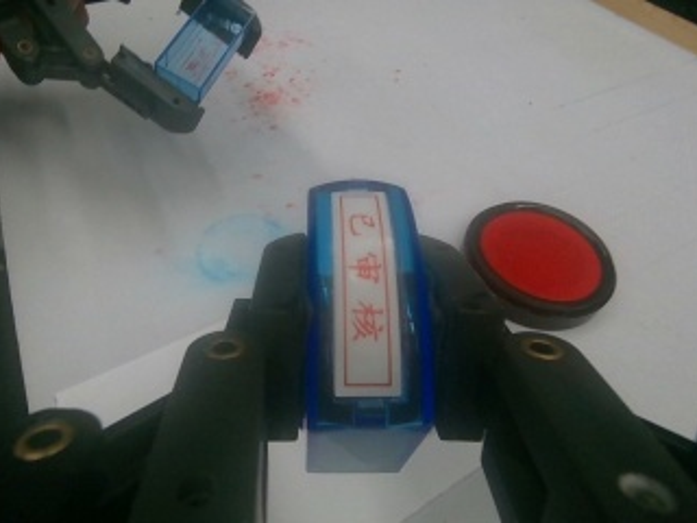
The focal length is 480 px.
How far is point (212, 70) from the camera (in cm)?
20.6
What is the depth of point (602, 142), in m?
0.296
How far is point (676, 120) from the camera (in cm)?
31.4
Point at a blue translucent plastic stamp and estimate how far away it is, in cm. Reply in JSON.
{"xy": [371, 343], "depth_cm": 8.3}
